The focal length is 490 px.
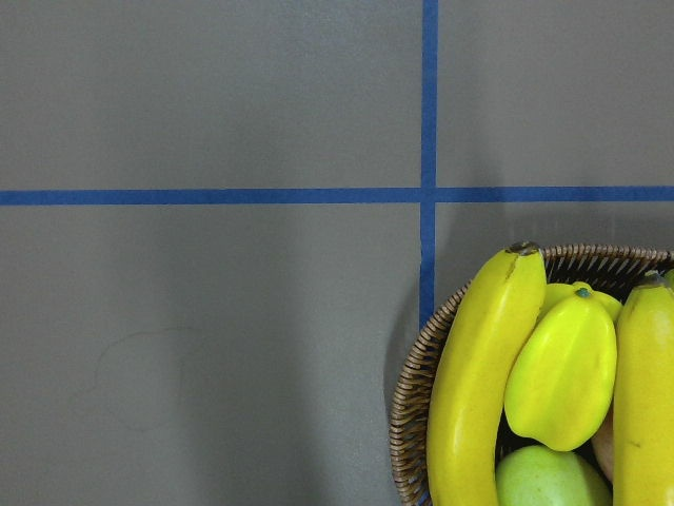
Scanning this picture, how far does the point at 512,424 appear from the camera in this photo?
28.0 cm

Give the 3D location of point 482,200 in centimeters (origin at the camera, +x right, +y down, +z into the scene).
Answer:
(9.8, -3.4, 32.6)

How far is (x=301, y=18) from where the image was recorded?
12.62 inches

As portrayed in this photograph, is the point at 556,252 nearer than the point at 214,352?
Yes

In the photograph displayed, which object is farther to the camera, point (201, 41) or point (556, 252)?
point (201, 41)

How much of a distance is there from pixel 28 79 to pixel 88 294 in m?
0.15

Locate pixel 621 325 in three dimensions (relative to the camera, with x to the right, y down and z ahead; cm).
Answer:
(14.6, 3.8, 24.9)

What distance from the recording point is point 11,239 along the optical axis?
0.33 m

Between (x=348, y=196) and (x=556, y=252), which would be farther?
(x=348, y=196)

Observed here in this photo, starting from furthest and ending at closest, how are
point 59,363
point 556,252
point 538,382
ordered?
point 59,363, point 556,252, point 538,382

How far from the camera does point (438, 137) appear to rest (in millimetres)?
324

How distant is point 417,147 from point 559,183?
0.10 meters

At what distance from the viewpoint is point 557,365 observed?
0.849 ft

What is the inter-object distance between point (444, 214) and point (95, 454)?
29.6 centimetres

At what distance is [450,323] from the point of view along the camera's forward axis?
11.55 inches

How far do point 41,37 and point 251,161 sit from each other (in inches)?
6.44

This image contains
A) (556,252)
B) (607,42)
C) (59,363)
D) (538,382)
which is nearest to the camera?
(538,382)

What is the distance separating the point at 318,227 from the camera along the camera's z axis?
329 millimetres

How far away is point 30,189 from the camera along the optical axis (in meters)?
0.33

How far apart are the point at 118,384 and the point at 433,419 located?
0.22 meters

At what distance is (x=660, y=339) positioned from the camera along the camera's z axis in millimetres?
235

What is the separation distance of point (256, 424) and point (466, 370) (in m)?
0.16

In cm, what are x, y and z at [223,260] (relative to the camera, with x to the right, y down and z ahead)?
(-7.7, 0.7, 33.2)
